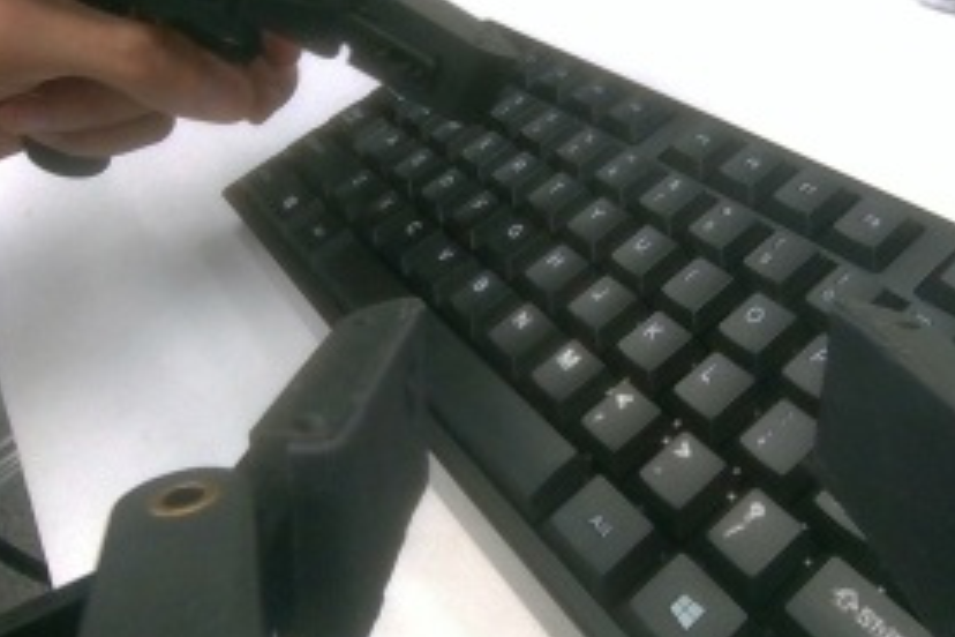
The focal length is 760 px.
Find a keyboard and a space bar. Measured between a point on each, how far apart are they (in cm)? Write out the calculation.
Keyboard: at (631, 250), depth: about 19.6 cm
Space bar: at (524, 455), depth: about 16.6 cm
Difference in the image plane: about 5.4 cm
Depth difference = 19.6 - 16.6 = 3.0 cm
Distance = sqrt(difference in the image plane^2 + depth difference^2) = sqrt(5.4^2 + 3.0^2) = 6.2 cm
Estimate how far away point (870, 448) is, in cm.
8.7
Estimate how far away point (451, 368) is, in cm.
18.9
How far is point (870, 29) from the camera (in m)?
0.277
